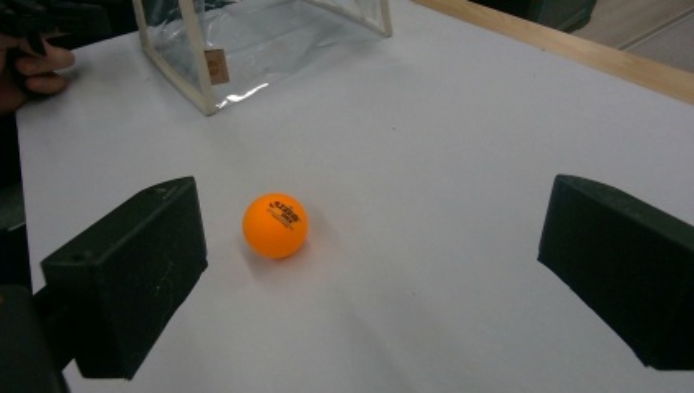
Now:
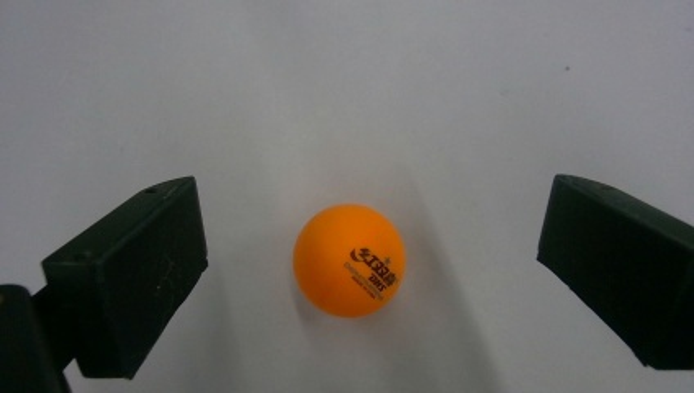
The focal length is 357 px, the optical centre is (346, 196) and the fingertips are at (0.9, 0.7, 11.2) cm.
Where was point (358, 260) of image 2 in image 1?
[274, 207]
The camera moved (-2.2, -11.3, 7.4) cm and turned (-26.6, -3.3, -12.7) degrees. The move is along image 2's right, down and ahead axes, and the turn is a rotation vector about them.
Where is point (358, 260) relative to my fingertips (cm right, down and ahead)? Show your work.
Match in image 1: (274, 207)
Lens distortion: small
Corrected for the turn = (274, 207) rotated by (26.6, 3.3, 12.7) degrees = (308, 17)
Parallax in y = 17 - 260 = -243 px
Pixels from centre = 17 - 196 = -179 px
Depth = (focal length · move down - pixels from centre · move ahead) / parallax = (357 · (-11.3) - (-179) · 7.4) / (-243) = (-4034.1 - (-1324.6)) / (-243) = -2709.5 / (-243) = 11.2 cm
Right of the camera = (x - centre x) · depth / focal length = (358 - 346) · 11.2 / 357 = 0.4 cm
Down from the camera = (y - centre y) · depth / focal length = (260 - 196) · 11.2 / 357 = 2.0 cm
From the fingertips = (right, down, depth) - fingertips = (0.4, 2.0, 11.2) - (0.9, 0.7, 11.2) = (-0.5, 1.3, 0.0) cm
If I closed now, would that point be between the fingertips? maybe
